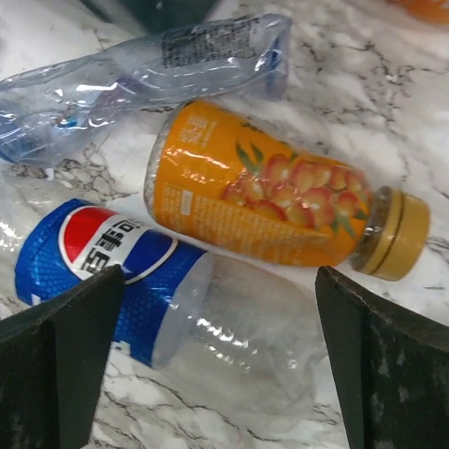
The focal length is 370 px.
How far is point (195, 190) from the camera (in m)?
0.144
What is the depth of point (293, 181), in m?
0.138
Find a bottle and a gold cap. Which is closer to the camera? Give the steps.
Bottle: pixel (38, 116), depth ≈ 17.4 cm
Gold cap: pixel (396, 253), depth ≈ 14.9 cm
Comparison: 14.9 < 17.4
Closer: gold cap
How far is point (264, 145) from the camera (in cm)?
14.2
